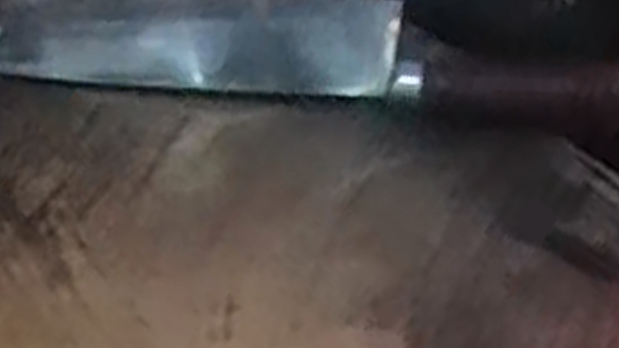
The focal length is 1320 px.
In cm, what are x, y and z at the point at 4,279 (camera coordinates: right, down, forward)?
(-11.7, 4.0, 50.7)

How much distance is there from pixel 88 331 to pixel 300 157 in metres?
0.121

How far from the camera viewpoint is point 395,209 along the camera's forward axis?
0.528m

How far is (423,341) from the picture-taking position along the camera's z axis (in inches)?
18.87

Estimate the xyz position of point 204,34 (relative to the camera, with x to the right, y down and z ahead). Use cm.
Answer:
(-4.7, -6.2, 59.0)

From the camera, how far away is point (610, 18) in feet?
2.099

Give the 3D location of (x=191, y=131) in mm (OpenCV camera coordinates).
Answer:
(-51, -18, 571)

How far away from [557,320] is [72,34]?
26.2cm

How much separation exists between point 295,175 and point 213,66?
0.069 metres

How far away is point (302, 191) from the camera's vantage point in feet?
1.780

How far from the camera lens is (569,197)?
1.760 feet

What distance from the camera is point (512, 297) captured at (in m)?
0.494

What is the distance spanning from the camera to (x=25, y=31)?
2.010 feet

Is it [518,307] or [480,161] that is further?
[480,161]

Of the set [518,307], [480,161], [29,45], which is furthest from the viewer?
[29,45]

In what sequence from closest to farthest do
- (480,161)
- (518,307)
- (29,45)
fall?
(518,307) < (480,161) < (29,45)

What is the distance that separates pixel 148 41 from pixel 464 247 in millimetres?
180

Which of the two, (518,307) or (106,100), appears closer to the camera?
(518,307)

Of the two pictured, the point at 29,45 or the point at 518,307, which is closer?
the point at 518,307

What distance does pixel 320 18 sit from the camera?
592mm

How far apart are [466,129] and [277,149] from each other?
0.080 metres

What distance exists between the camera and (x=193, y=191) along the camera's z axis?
1.784ft

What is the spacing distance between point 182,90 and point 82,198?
0.072 metres
